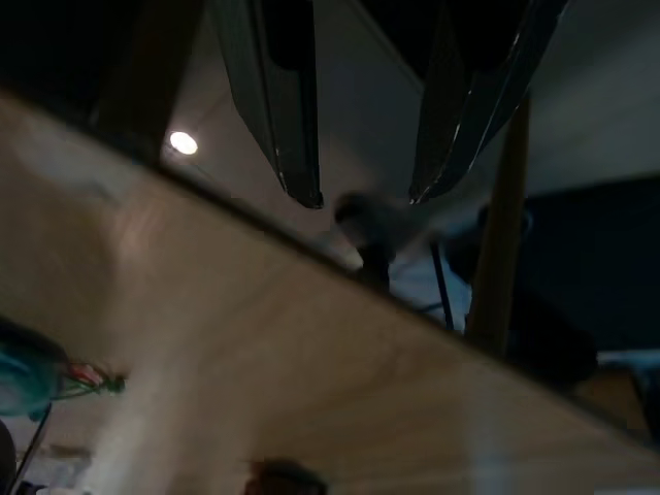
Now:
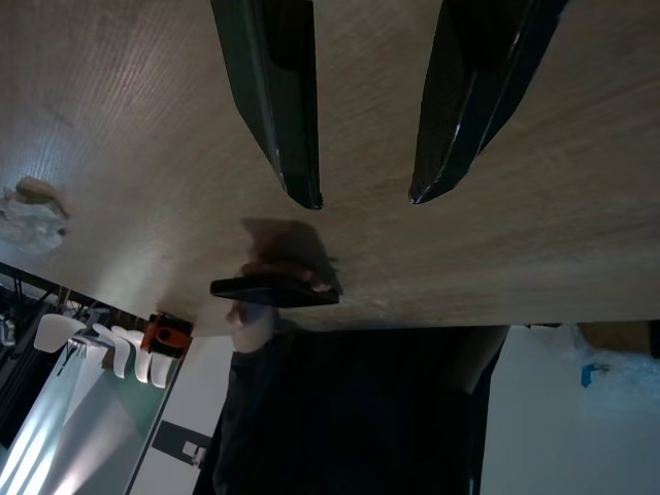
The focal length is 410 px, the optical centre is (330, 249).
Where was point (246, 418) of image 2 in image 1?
out of view
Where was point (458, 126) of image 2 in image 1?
on the gripper
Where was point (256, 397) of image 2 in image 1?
out of view
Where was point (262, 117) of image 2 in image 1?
on the gripper
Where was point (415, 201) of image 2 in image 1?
on the gripper
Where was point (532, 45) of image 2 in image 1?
on the gripper
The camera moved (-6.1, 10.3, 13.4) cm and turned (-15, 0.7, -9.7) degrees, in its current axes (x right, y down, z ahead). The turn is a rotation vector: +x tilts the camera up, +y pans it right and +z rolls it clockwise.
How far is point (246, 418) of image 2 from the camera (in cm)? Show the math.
In image 1: out of view, so can't triangulate
Depth by eye ≈ 64.0 cm
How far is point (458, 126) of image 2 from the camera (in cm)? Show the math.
In image 1: it moves with the camera, so can't triangulate
Depth by eye ≈ 7.5 cm
